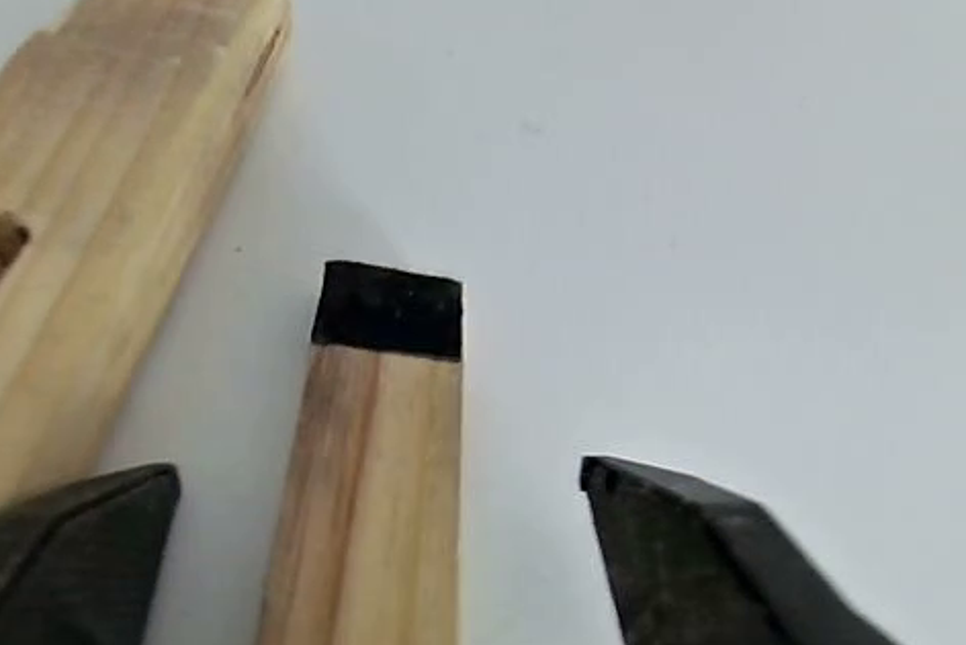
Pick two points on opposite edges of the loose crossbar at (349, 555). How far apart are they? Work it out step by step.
Actual size ≈ 2.8 cm
Endpoints: (271, 555), (458, 557)
Size in pixels = √((458 − 271)² + (557 − 555)²) = 187 px
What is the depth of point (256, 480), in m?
0.11
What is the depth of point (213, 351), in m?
0.12
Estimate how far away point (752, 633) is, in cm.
6.0
